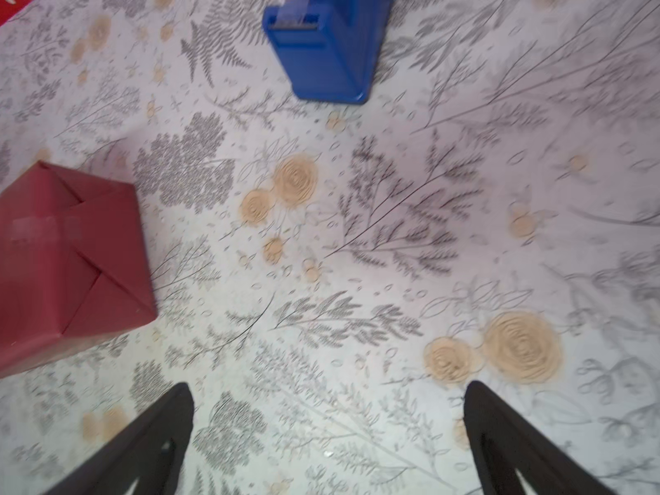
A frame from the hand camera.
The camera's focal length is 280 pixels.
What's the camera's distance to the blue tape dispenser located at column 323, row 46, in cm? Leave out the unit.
15.5
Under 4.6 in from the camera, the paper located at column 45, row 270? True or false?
False
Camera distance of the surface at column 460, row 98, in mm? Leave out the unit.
181
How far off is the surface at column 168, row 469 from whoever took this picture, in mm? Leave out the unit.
83
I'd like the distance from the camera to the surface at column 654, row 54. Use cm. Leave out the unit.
14.8
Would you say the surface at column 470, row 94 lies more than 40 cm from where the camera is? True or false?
False
